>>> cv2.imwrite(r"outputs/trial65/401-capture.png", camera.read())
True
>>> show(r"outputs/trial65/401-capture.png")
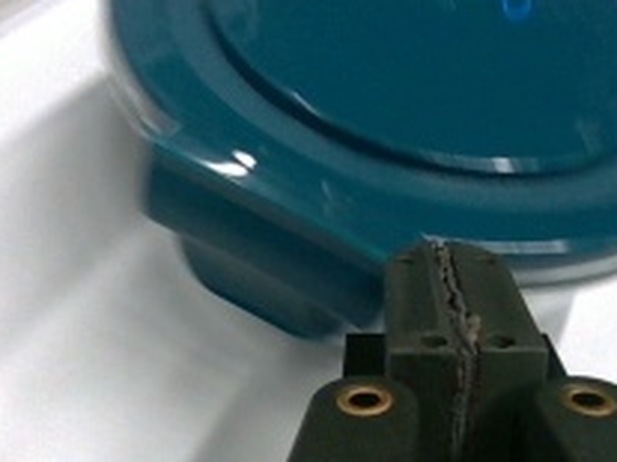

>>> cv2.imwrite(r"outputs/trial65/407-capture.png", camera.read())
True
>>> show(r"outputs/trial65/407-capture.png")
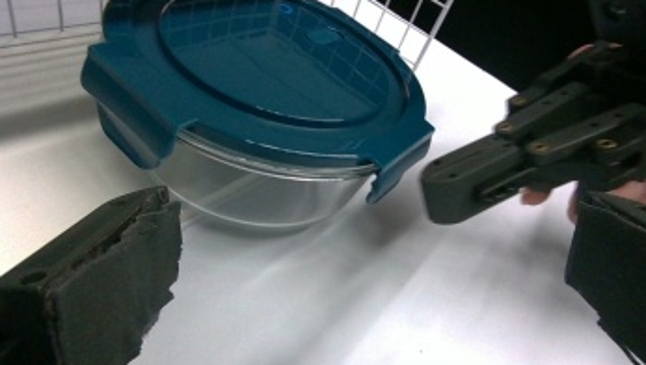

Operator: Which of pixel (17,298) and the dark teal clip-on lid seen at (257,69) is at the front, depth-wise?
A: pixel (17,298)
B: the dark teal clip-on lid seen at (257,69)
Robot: A
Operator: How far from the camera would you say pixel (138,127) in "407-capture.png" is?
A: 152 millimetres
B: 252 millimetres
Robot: A
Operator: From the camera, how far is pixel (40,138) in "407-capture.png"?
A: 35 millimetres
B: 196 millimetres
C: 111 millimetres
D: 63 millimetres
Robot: B
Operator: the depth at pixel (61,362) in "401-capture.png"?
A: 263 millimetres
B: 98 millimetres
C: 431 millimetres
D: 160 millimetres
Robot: D
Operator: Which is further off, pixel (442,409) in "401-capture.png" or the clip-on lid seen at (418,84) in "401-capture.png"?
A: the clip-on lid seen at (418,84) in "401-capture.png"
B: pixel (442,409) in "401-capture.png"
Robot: A
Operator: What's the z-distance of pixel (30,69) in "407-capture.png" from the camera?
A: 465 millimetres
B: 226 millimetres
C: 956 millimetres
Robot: B
